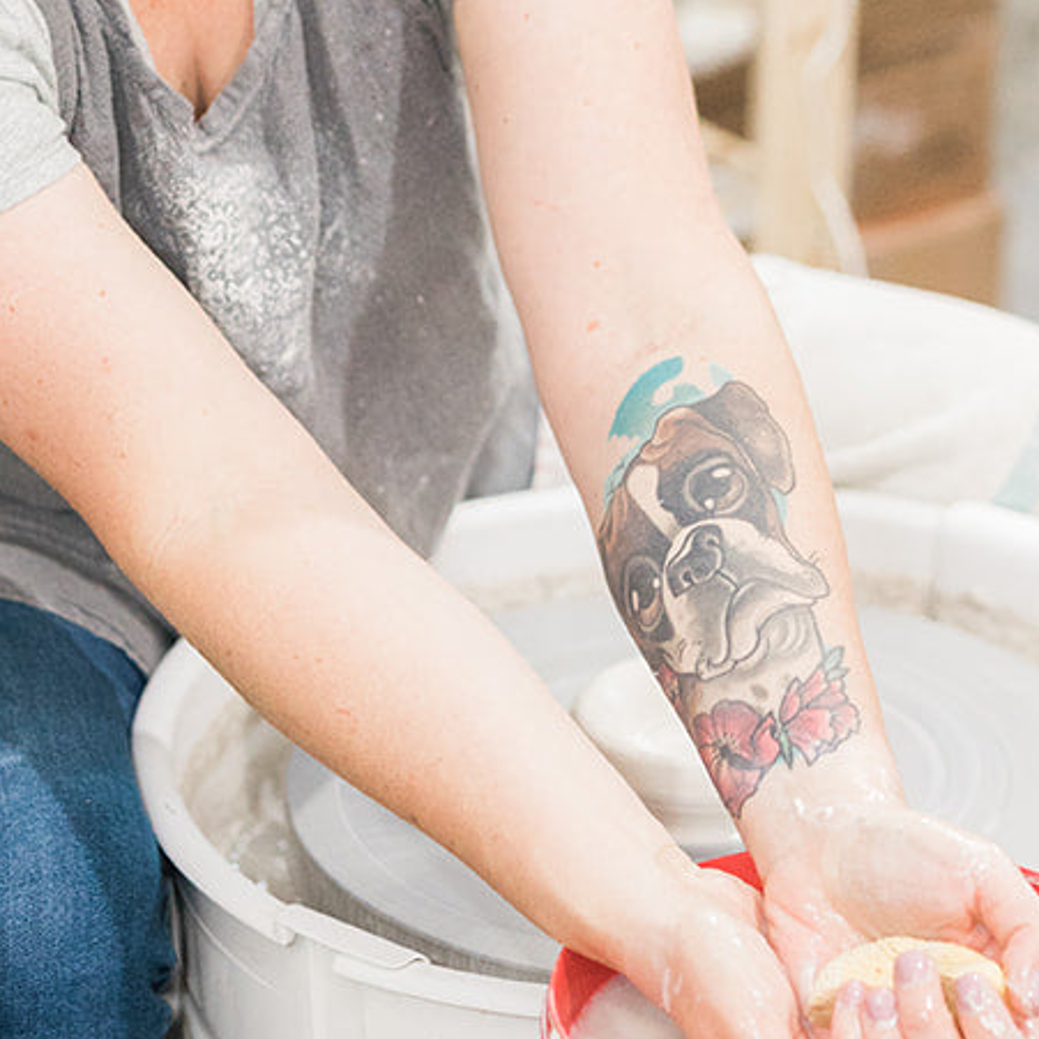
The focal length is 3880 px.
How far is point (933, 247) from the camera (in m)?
3.254
